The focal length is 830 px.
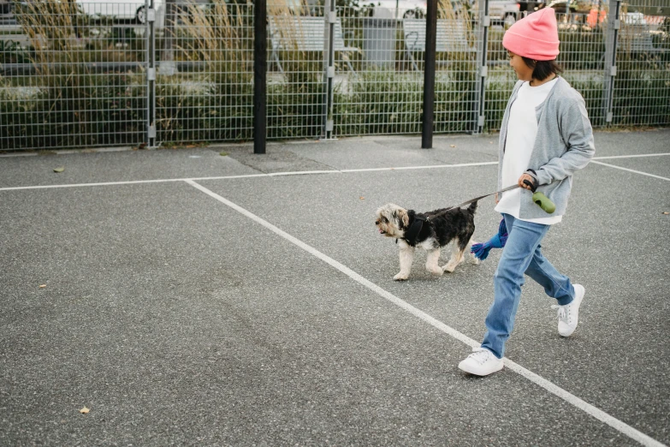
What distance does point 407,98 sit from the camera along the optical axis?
13383 millimetres

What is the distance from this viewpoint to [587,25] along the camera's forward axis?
1442cm

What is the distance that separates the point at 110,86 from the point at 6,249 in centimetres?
536

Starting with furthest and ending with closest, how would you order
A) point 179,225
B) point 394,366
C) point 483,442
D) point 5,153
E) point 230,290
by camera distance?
point 5,153
point 179,225
point 230,290
point 394,366
point 483,442

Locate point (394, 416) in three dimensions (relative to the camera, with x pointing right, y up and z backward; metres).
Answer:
(0.29, -0.95, -4.07)

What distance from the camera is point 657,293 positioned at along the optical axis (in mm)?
6027

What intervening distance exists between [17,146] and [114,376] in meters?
7.89

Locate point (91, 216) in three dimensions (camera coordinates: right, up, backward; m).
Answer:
(-2.38, 0.07, -8.09)

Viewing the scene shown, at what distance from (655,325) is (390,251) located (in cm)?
238

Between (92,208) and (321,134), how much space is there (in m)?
5.31

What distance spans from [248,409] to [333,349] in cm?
91

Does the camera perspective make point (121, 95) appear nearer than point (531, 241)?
No

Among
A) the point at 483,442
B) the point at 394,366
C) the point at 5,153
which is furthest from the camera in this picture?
the point at 5,153

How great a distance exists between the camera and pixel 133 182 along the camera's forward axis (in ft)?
31.7

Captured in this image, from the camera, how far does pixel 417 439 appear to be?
3.84m

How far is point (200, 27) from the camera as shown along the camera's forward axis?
40.0ft

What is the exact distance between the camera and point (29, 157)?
1112cm

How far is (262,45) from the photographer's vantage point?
37.0ft

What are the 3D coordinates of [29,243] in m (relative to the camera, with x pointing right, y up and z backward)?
(-2.62, -0.17, -7.07)

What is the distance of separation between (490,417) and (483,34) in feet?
35.0

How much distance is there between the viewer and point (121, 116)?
1200 cm

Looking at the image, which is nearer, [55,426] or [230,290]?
[55,426]

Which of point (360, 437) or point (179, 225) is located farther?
point (179, 225)
